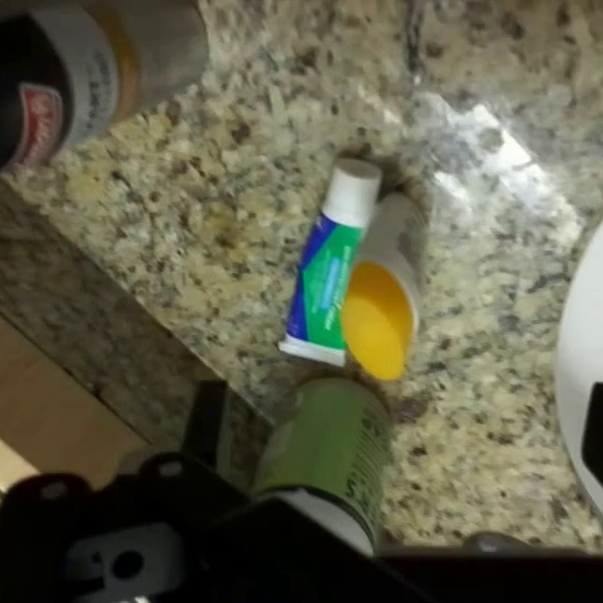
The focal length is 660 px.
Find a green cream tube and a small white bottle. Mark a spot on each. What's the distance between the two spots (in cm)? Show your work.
Green cream tube: pixel (323, 464), depth ≈ 31.9 cm
Small white bottle: pixel (383, 294), depth ≈ 24.1 cm
Difference across the image ≈ 8.1 cm
Depth difference = 31.9 - 24.1 = 7.8 cm
Distance = sqrt(difference across the image^2 + depth difference^2) = sqrt(8.1^2 + 7.8^2) = 11.2 cm
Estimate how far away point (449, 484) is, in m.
0.41
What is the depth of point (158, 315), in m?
0.40
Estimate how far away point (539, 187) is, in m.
0.31
